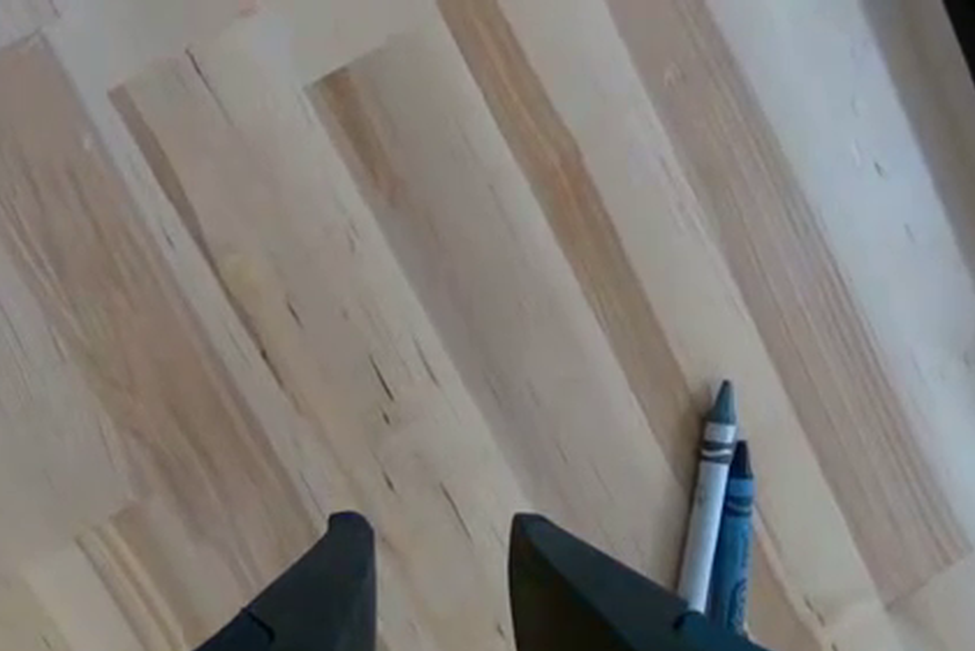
Relative to the jaws, the side-to-side position of the blue crayon at x=735, y=547 is 3.8 inches right.
According to the wrist camera, the blue crayon at x=735, y=547 sits relative to the claw's center line at 2.5 inches down.
Depth-wise, along the approach, the blue crayon at x=735, y=547 lies in front of the fingers by 4.1 inches.
